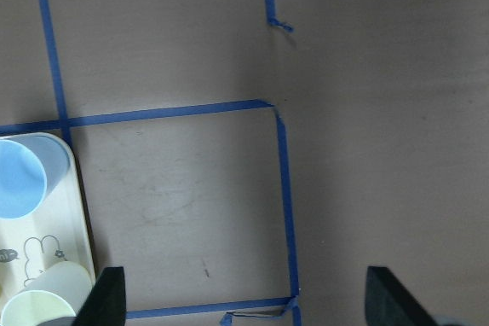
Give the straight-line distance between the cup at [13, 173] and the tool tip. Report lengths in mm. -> The gap is 357mm.
